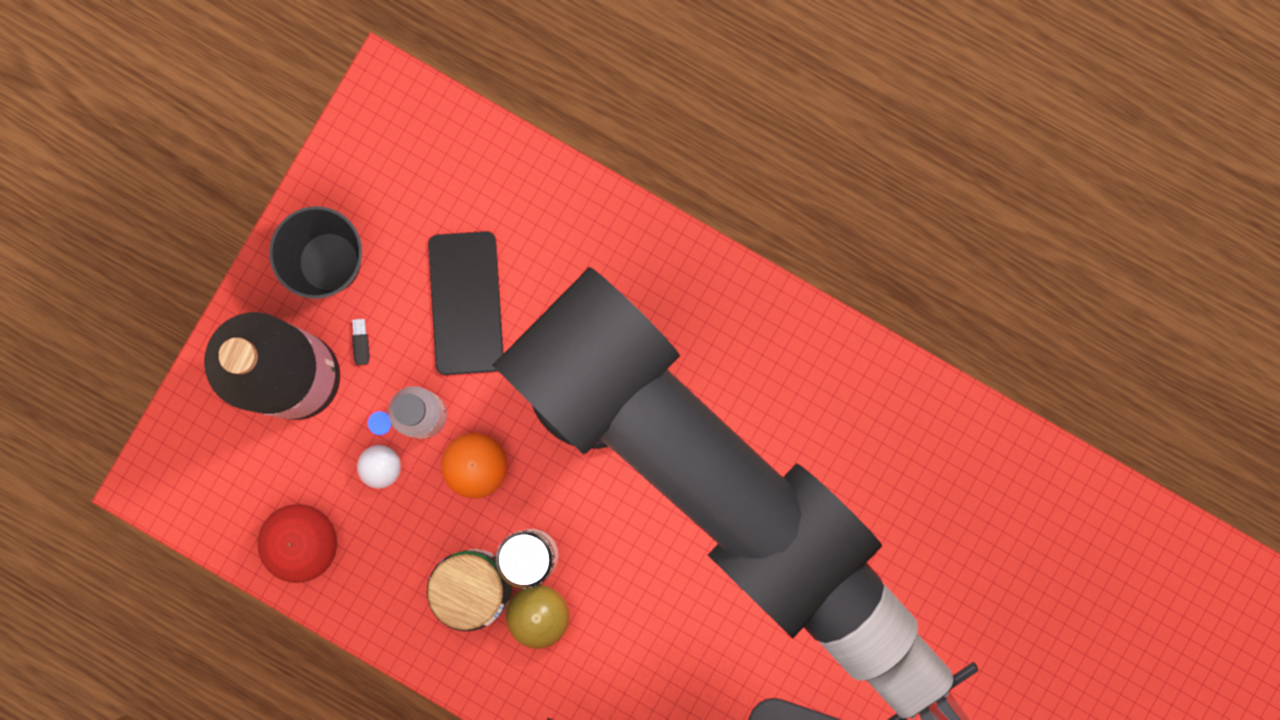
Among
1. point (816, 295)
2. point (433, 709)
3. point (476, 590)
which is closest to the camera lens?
point (476, 590)

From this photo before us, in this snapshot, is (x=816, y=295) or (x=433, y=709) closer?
(x=816, y=295)

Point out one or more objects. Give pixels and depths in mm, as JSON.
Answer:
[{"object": "jar", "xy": [467, 590], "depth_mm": 1985}, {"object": "phone", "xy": [465, 302], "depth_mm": 2105}]

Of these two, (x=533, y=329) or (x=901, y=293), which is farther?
(x=901, y=293)

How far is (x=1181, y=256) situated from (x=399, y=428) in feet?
4.818

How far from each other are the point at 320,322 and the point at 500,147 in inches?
9.88

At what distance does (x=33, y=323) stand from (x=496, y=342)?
119.9 centimetres

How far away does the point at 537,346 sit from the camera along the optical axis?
60.57 inches

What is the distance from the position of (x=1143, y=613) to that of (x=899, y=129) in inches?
44.99

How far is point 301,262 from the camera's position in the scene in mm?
2112

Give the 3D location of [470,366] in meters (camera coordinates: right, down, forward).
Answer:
(-0.168, 0.006, 2.101)

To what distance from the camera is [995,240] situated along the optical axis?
305.5 cm

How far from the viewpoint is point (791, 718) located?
2076mm

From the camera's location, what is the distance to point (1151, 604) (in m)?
2.093

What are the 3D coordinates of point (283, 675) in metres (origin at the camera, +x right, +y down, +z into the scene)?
(-0.508, 0.450, 3.018)

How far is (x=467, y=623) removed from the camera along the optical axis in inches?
78.06

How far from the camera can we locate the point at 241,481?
210.3 centimetres

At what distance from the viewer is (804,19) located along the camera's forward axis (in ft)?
10.095
